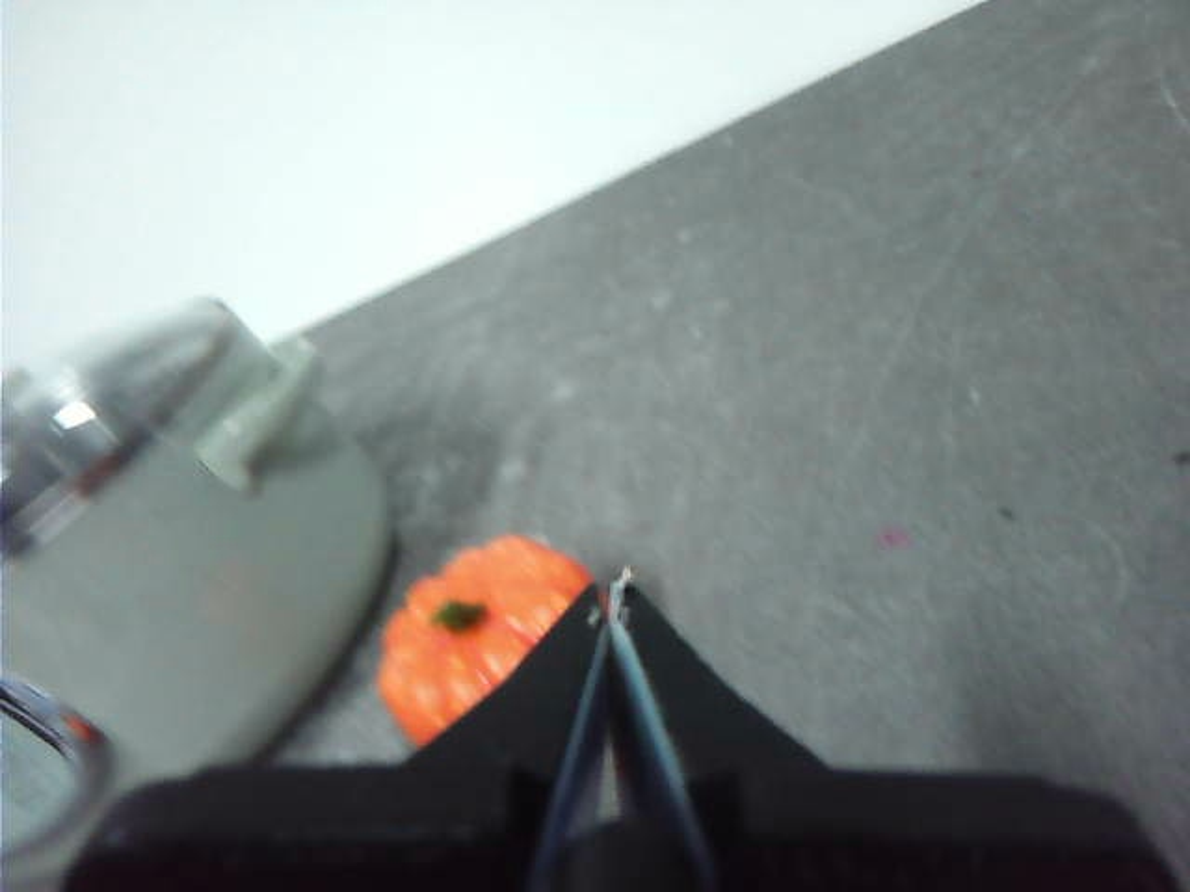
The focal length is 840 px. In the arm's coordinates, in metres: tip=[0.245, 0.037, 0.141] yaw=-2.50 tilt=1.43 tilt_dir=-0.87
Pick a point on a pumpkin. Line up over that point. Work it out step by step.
Pumpkin: at (473, 632)
Spot straight below the gripper: below the image
Error right in the image ≈ -0.084 m
Error up in the image ≈ 0.105 m
Image right, in the arm's axes = (cos(yaw), sin(yaw)) = (cos(-2.50), sin(-2.50)) = (-0.801, -0.598)
Image up, in the arm's axes = (-sin(yaw), cos(yaw)) = (0.598, -0.801)
Move = error right * image right + error up * image up = -0.084 * (-0.801, -0.598) + 0.105 * (0.598, -0.801) = (0.130, -0.034) m
Goal = tip + move = (0.245, 0.037) + (0.130, -0.034) = (0.375, 0.003) m
Length of the move = sqrt(0.130^2 + (-0.034)^2) = 0.134 m
Lined up before the move (within 0.02 m)? 0.134 >= 0.02, so no
